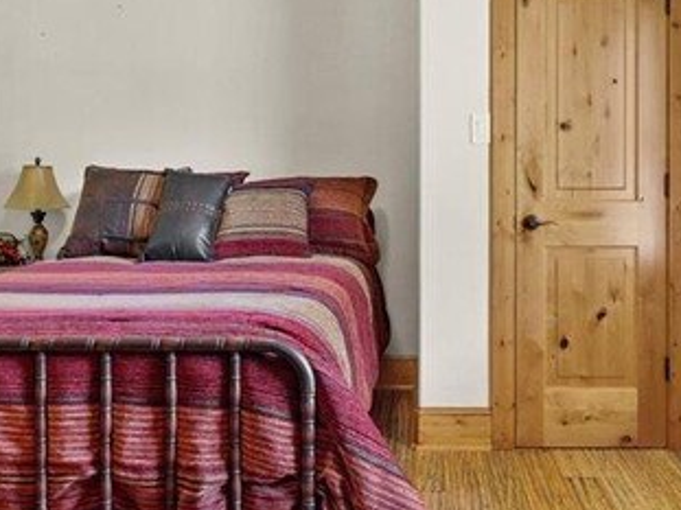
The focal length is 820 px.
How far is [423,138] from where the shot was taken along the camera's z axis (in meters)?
3.08

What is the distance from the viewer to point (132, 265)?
3214mm

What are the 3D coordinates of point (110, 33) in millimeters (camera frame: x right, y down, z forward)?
(-1113, -1083, 4040)

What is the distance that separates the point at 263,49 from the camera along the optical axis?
3943 millimetres

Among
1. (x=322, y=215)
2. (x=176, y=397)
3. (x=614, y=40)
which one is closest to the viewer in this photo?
(x=176, y=397)

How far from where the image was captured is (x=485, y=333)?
3125 mm

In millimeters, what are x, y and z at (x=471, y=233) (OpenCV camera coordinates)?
(504, -86, 3106)

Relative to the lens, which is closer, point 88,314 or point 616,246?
point 88,314

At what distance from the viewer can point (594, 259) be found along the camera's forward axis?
307 cm

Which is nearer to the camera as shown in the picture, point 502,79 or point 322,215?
point 502,79

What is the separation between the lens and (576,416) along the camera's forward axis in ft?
10.2

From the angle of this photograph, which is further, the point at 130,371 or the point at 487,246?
the point at 487,246

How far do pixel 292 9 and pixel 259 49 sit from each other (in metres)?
0.25

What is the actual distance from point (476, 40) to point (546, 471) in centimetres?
159

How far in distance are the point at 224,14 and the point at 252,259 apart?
1.39 m

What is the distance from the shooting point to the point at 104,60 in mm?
4048

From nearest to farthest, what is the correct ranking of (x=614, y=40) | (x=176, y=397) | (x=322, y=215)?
(x=176, y=397) < (x=614, y=40) < (x=322, y=215)

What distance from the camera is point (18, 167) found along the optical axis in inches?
163

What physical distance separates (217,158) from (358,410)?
2.39 meters

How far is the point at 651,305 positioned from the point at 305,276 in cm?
133

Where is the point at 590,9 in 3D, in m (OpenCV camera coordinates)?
(0.95, -0.93, 3.00)

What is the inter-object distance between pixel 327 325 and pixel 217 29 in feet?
7.29

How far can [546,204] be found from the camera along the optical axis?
10.1 feet
